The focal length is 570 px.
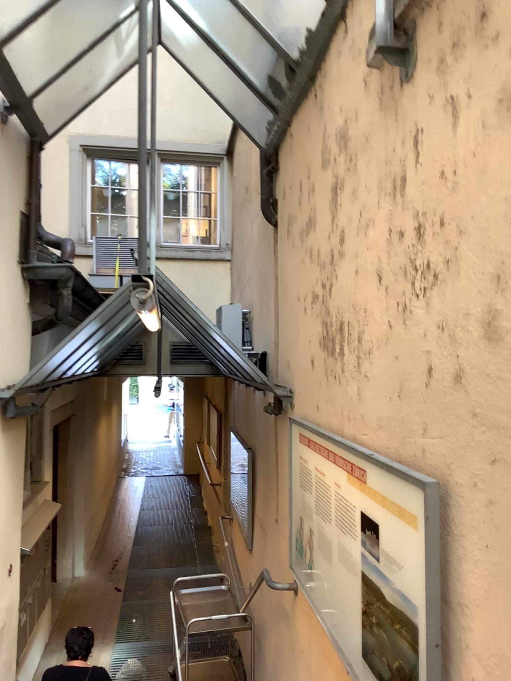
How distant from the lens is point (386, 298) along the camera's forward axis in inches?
78.7

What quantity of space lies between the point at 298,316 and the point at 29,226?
1904mm

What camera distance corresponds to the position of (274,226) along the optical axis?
168 inches

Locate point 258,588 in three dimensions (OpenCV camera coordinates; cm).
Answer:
(1, 197, 450)

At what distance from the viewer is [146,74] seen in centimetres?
168

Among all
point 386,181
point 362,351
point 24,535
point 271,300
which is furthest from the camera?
point 271,300

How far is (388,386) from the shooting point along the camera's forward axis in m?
1.98

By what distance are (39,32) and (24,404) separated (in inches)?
88.8

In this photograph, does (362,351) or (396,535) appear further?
(362,351)

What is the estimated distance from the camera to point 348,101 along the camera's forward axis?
2387 mm

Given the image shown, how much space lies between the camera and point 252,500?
192 inches

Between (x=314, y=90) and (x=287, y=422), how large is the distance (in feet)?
6.13

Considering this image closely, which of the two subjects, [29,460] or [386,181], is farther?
[29,460]

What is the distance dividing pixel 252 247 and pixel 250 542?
8.28 ft

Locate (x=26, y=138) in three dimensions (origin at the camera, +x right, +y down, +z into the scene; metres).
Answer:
(-1.44, -1.26, 3.57)

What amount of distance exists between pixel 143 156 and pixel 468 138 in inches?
34.6

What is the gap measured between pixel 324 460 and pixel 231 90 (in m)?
2.35

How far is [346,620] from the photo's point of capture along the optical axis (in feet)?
7.41

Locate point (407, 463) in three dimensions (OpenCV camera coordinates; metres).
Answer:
(0.48, 0.40, 1.82)

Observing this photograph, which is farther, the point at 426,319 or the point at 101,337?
the point at 101,337

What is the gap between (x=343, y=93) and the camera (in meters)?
2.45

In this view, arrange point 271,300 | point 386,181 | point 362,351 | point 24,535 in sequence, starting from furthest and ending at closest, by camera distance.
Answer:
point 271,300
point 24,535
point 362,351
point 386,181

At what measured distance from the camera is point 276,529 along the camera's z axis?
411 cm
